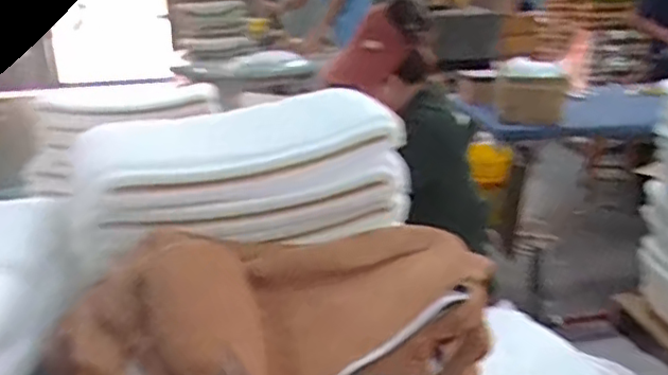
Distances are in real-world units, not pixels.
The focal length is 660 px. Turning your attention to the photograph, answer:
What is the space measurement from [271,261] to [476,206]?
1165 millimetres

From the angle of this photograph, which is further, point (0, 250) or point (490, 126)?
point (490, 126)

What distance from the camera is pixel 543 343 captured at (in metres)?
1.436

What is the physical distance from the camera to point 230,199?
0.921m

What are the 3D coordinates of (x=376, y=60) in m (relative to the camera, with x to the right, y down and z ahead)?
(0.108, -0.318, 1.652)

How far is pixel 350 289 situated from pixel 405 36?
0.927m

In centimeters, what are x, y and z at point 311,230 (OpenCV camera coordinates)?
(-3.3, 6.2, 95.2)

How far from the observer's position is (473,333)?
0.712m

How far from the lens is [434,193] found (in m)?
1.946

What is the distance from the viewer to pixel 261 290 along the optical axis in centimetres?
86.9

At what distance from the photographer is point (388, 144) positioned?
98.2cm

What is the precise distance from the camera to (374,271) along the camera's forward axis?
32.28 inches

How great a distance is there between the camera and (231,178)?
3.031ft

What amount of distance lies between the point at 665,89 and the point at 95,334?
2.278 m

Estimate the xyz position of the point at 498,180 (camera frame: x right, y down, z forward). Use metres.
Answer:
(0.710, -0.030, 2.833)

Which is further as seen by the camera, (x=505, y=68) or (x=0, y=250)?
(x=505, y=68)

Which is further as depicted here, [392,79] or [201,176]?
[392,79]

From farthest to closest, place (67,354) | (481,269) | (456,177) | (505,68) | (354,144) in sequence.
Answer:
(505,68)
(456,177)
(354,144)
(481,269)
(67,354)

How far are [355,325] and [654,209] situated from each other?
1.907m

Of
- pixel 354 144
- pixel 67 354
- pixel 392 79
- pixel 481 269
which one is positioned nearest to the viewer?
pixel 67 354

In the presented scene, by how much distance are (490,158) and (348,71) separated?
1240 millimetres

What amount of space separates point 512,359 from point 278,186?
0.735 meters

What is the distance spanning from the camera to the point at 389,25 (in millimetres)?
1558
